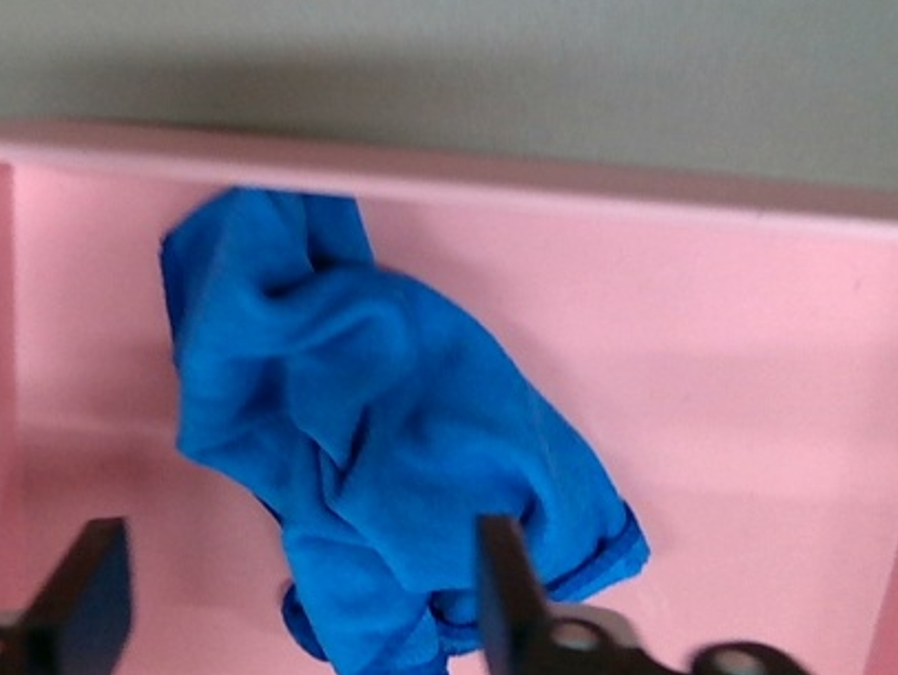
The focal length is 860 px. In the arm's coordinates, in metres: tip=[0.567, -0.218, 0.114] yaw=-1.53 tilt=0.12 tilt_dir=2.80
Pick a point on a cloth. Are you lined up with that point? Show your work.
Cloth: at (339, 390)
Where the gripper would land: (326, 399)
Offset right in the image ≈ 0.003 m
Offset up in the image ≈ 0.002 m
Image right, in the arm's axes = (cos(yaw), sin(yaw)) = (cos(-1.53), sin(-1.53)) = (0.041, -0.999)
Image up, in the arm's axes = (-sin(yaw), cos(yaw)) = (0.999, 0.041)
Move = offset right × image right + offset up × image up = 0.003 × (0.041, -0.999) + 0.002 × (0.999, 0.041) = (0.002, -0.003) m
Target = tip + move = (0.567, -0.218) + (0.002, -0.003) = (0.569, -0.221) m
Distance to move = √(0.002² + (-0.003)²) = 0.004 m
Lined up (within 0.02 m)? 0.004 < 0.02, so yes
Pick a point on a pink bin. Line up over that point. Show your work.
Pink bin: at (810, 375)
Where the gripper would land: (326, 399)
Offset right in the image ≈ 0.152 m
Offset up in the image ≈ -0.011 m (as if seen from straight overhead; perspective puts the point's pixel above the landing spot)
Image right, in the arm's axes = (cos(yaw), sin(yaw)) = (cos(-1.53), sin(-1.53)) = (0.041, -0.999)
Image up, in the arm's axes = (-sin(yaw), cos(yaw)) = (0.999, 0.041)
Move = offset right × image right + offset up × image up = 0.152 × (0.041, -0.999) + (-0.011) × (0.999, 0.041) = (-0.005, -0.152) m
Target = tip + move = (0.567, -0.218) + (-0.005, -0.152) = (0.562, -0.370) m
Distance to move = √((-0.005)² + (-0.152)²) = 0.152 m
Already lined up (within 0.02 m)? 0.152 ≥ 0.02, so no
